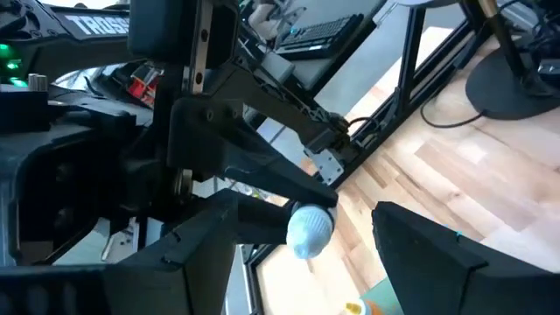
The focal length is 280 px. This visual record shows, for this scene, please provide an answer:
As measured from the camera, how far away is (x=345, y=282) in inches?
19.73

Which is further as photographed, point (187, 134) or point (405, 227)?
point (187, 134)

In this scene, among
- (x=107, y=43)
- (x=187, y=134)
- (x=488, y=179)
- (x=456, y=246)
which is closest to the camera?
(x=456, y=246)

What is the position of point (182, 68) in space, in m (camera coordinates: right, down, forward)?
(-0.048, -0.044, 0.136)

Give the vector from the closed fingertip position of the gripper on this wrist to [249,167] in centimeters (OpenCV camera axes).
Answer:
(-2.5, -1.6, 1.8)

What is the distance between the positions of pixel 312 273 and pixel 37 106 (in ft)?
1.787

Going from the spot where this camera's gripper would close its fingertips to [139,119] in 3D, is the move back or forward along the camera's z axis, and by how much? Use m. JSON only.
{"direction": "forward", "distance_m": 0.029}

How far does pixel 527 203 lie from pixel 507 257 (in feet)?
1.323

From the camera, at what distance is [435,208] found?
451 mm

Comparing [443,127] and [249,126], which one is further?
[443,127]

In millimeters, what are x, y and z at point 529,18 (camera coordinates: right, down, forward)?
(413, -237, 469)

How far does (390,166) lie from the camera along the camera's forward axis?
1.846ft

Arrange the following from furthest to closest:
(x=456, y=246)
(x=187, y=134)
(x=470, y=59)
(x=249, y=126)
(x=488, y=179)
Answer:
(x=470, y=59), (x=488, y=179), (x=249, y=126), (x=187, y=134), (x=456, y=246)

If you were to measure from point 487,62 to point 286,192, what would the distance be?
21.49 inches

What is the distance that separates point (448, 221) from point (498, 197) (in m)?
0.073

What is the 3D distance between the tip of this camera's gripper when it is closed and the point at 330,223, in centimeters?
1.0

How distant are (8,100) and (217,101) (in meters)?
0.075

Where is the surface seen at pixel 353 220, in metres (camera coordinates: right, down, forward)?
(0.141, 0.118, 0.560)

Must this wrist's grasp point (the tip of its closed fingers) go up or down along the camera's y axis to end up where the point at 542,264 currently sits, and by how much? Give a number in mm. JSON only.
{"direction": "down", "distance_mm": 101}

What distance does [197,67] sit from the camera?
0.448 ft

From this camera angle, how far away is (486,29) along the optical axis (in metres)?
0.531

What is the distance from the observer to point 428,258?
73 millimetres

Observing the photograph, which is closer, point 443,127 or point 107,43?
point 107,43

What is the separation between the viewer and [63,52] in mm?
203

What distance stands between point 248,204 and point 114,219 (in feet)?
0.214

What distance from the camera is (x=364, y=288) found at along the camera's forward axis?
469 millimetres

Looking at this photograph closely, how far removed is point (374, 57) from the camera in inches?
60.40
